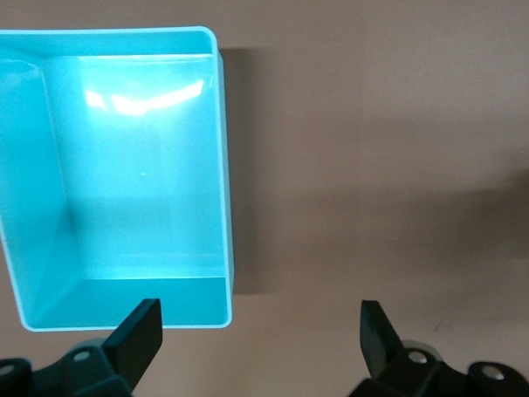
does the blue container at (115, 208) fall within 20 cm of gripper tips No
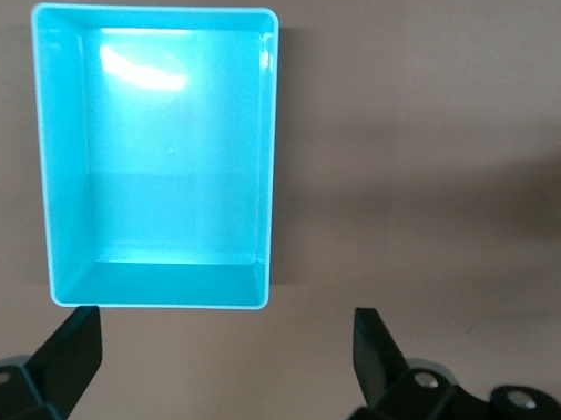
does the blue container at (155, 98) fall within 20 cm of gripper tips No
